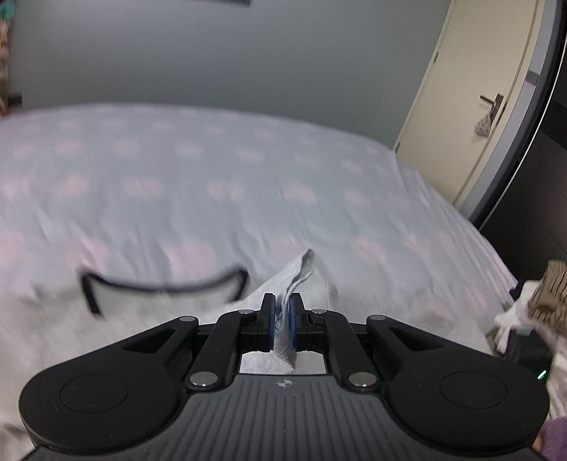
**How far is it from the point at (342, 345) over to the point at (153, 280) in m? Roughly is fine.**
0.27

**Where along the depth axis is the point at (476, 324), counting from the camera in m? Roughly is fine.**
0.35

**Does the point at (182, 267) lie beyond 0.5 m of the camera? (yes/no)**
No.

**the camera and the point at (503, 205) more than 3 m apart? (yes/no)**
No.

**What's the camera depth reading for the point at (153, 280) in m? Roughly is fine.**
0.28

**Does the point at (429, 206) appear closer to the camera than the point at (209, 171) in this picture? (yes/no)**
No.

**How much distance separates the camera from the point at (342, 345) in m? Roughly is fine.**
0.08

